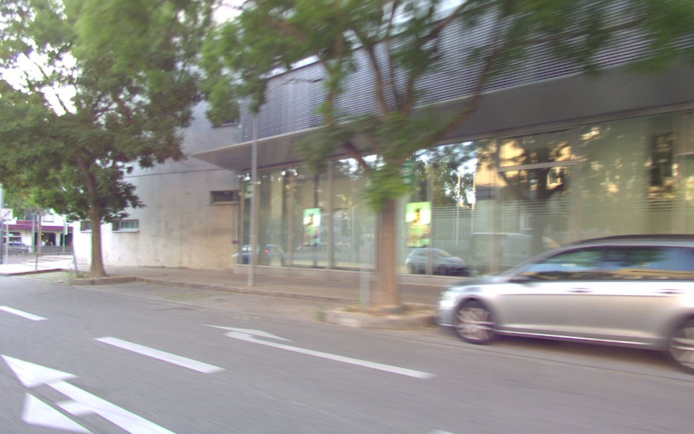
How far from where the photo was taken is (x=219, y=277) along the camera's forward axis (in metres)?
17.3

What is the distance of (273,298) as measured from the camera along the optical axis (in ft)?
40.9

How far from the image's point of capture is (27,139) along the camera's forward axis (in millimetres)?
13013

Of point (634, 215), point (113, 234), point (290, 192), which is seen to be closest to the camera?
point (634, 215)

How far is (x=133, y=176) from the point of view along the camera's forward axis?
22553mm

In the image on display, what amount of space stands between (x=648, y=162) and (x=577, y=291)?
574 cm

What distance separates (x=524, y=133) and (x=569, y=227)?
2.35 meters

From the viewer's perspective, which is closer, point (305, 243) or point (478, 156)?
point (478, 156)

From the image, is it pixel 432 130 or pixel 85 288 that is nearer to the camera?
pixel 432 130

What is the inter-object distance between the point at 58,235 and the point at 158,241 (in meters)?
61.3

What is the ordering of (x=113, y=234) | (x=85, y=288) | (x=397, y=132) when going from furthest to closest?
(x=113, y=234)
(x=85, y=288)
(x=397, y=132)

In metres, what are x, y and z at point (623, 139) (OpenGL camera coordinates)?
(5.87, 1.58, -10.48)

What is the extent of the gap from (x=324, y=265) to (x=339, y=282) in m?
1.23

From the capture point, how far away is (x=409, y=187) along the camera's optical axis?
754 cm

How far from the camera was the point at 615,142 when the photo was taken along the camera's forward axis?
10.6 metres

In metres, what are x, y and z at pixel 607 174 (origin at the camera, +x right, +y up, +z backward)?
(5.61, 0.88, -10.61)

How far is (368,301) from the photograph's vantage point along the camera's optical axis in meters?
10.6

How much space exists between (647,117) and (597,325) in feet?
20.7

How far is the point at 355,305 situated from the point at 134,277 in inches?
452

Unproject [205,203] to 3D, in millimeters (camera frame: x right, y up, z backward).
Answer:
(-6004, 545, -20353)

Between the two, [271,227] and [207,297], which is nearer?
[207,297]

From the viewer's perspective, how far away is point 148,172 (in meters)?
22.0

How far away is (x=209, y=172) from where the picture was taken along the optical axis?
804 inches
